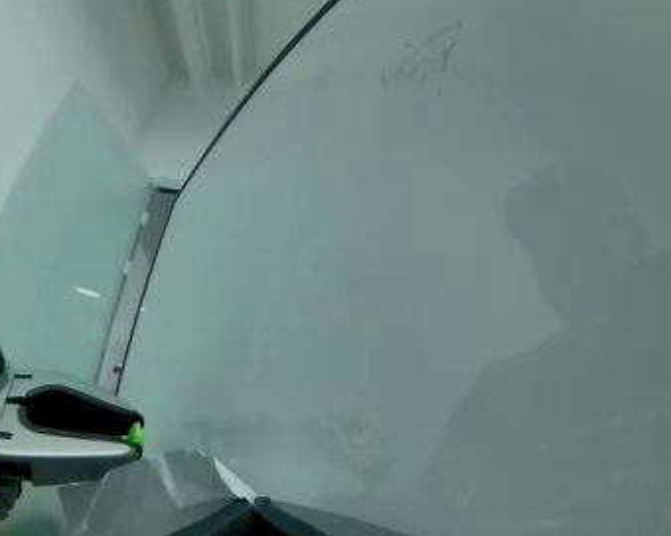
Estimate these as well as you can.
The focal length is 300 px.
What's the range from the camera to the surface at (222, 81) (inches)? 89.9
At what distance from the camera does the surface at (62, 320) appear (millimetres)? 1048
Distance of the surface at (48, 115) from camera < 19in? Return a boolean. False
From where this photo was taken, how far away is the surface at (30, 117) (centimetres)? 87.3
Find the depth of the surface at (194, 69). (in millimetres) 2098
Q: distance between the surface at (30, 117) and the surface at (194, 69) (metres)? 1.516
